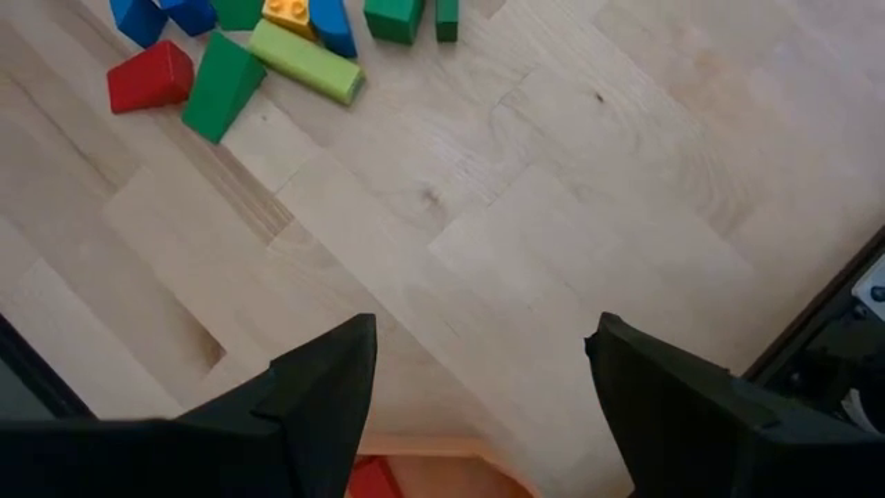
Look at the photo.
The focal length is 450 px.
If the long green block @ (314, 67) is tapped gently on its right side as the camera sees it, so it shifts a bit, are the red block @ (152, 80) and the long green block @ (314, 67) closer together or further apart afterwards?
closer together
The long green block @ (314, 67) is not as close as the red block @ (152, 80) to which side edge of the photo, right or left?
left
